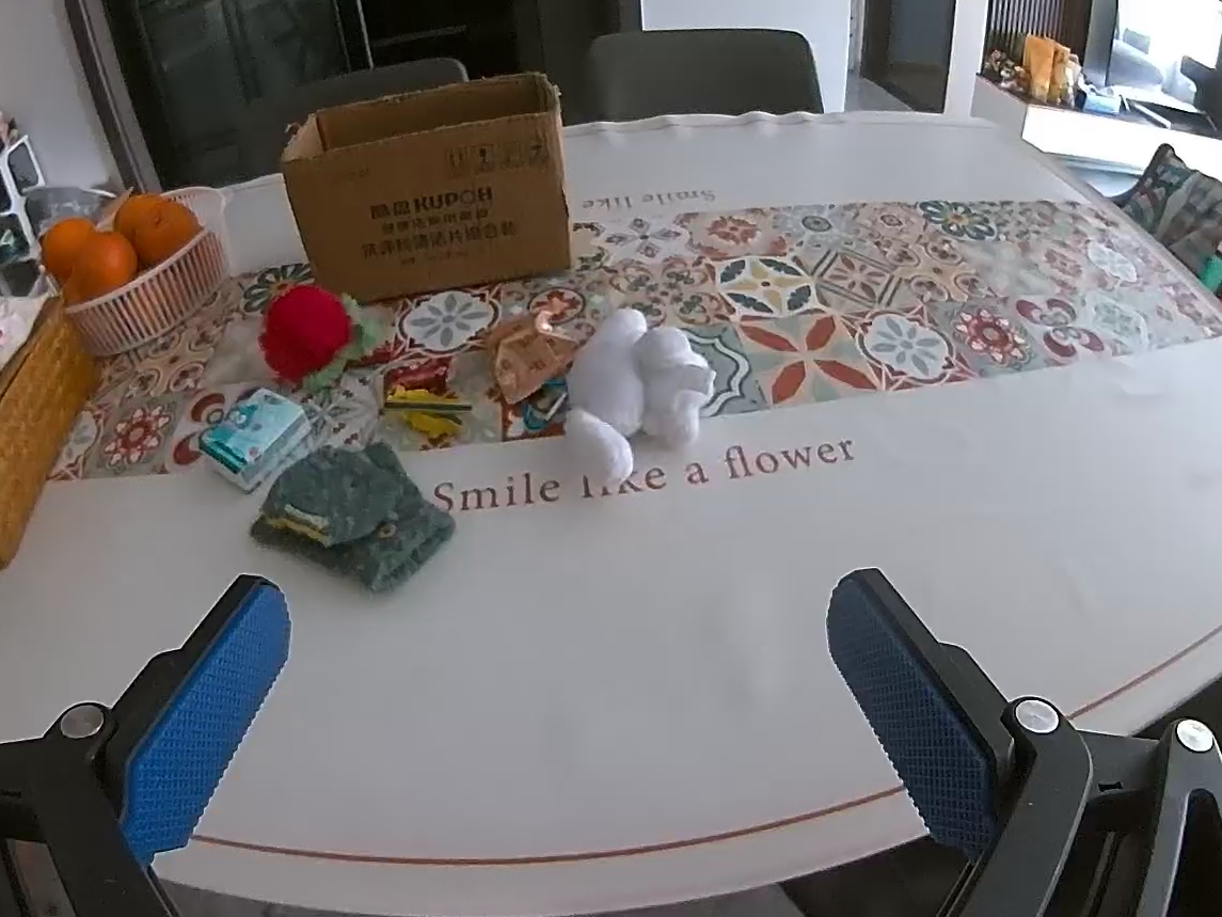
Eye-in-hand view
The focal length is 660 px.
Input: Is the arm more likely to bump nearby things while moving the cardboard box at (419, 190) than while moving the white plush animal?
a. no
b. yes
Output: b. yes
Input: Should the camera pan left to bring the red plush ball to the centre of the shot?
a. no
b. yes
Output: b. yes
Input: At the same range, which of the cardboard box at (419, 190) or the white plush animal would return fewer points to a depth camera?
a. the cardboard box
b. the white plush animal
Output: b. the white plush animal
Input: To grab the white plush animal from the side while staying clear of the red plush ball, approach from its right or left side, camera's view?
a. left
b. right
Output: b. right
